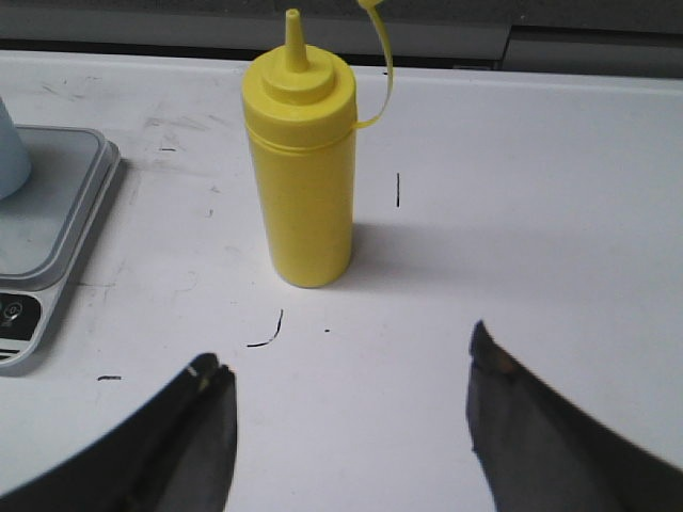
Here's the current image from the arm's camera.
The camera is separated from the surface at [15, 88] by 0.517 m.
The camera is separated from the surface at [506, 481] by 0.093 m.
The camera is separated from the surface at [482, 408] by 0.104 m.
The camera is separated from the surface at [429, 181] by 0.451 m.
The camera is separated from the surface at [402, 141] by 0.479 m.
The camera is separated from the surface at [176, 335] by 0.366 m.
